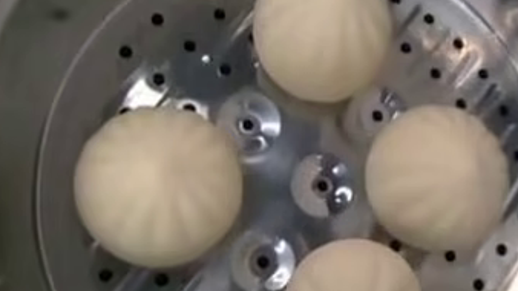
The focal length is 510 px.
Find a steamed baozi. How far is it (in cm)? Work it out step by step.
Pixel: (158, 172)
Edges: (74, 188), (241, 188)
Size in the image = 241 - 74 = 167 px
Real size ~ 7.4 cm
Depth = focal length * real size / size in the image = 510 * 7.4 / 167 = 22.6 cm
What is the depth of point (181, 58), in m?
0.269
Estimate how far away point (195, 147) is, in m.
0.224
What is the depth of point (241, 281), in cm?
25.7
